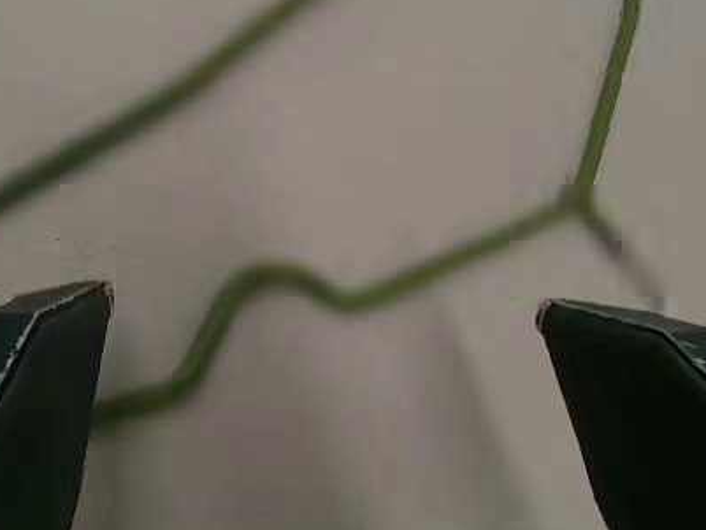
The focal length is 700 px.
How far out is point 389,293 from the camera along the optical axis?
0.159 meters

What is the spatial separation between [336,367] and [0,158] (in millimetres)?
78

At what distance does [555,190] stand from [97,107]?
12.2 cm

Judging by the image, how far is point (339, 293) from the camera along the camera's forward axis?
0.500ft

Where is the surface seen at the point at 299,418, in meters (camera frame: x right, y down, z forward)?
(-0.011, 0.031, 0.139)

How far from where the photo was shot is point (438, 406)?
0.156 metres

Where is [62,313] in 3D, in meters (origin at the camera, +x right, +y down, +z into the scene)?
(-0.033, 0.006, 0.077)

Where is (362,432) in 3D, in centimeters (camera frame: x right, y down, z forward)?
(0.2, 3.5, 14.5)

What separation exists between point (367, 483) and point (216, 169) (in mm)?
72

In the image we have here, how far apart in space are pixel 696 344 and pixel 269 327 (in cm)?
8.4

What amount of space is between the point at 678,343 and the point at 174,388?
0.279 feet

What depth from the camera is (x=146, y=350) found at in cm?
12.6

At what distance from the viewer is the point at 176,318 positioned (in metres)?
0.131

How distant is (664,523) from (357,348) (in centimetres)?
8.1

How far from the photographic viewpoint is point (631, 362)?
8.2 cm

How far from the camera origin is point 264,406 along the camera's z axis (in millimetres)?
135

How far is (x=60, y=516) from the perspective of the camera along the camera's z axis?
7.3 centimetres

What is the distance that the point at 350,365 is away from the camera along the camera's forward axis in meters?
0.149
